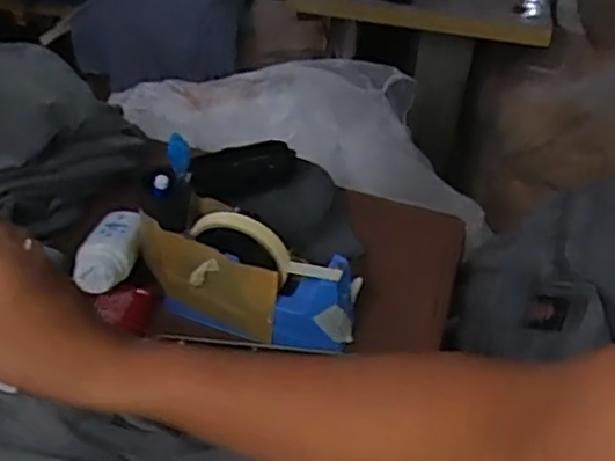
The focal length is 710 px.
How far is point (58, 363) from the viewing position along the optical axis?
357 mm

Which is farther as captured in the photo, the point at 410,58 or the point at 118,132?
the point at 410,58

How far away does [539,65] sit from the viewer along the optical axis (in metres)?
1.241

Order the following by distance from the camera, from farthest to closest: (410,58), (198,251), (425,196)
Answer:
1. (410,58)
2. (425,196)
3. (198,251)

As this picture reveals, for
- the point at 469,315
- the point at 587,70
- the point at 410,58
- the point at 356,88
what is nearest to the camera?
the point at 469,315

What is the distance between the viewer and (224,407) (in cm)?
35.5

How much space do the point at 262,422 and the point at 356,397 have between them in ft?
0.157

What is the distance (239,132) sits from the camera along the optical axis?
0.876m

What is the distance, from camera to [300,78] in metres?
0.982

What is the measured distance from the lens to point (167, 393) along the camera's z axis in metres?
0.359

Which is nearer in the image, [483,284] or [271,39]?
[483,284]

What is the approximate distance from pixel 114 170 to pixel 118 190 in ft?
0.065

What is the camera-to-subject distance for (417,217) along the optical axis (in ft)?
2.335

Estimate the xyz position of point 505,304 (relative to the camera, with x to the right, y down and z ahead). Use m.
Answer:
(0.194, 0.072, 0.689)

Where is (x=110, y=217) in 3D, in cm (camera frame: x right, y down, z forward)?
(-17.7, -1.2, 65.1)

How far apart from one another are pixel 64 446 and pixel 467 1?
43.19 inches

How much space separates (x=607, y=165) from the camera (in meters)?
1.301

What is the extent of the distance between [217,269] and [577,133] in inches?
35.27

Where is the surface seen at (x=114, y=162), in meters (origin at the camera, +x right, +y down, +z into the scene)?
(-0.187, -0.066, 0.699)

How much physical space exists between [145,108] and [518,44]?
717 mm

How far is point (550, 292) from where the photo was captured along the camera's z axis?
0.653 metres

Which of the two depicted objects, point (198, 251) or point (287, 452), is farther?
point (198, 251)

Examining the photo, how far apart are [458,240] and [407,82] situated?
35.2 cm
